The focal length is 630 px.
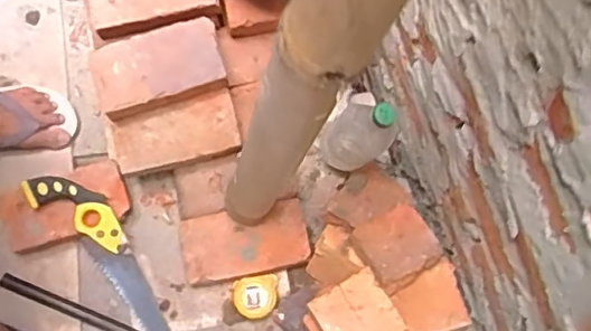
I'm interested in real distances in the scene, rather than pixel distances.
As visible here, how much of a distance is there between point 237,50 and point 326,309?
0.443 metres

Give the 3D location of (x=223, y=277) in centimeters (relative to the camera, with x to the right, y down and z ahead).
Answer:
(-10.8, 16.8, 93.9)

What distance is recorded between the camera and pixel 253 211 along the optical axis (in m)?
0.870

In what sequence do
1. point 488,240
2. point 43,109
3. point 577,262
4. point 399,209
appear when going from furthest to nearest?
point 43,109 > point 399,209 > point 488,240 > point 577,262

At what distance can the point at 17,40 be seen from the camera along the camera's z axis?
3.423ft

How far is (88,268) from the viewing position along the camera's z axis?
984mm

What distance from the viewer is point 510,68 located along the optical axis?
0.633 metres

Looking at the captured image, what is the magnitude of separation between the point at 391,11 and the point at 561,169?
1.025ft

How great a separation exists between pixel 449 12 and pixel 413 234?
0.991 ft

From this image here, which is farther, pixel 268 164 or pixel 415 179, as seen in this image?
pixel 415 179

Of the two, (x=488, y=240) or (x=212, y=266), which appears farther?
(x=212, y=266)

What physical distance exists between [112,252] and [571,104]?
66.8cm

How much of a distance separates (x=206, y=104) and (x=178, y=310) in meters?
0.318

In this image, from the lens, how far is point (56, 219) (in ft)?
3.072

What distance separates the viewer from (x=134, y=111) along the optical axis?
92.5 cm

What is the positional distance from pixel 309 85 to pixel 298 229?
490mm

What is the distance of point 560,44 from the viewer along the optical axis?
0.544 metres

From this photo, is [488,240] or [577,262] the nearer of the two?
[577,262]

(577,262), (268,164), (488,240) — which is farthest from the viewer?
(488,240)

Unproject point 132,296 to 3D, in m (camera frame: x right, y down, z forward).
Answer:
(-0.246, 0.198, 0.945)

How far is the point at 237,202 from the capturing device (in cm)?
87.6

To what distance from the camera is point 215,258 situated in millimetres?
938

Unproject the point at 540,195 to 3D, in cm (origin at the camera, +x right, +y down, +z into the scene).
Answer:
(24.9, 3.0, 63.8)
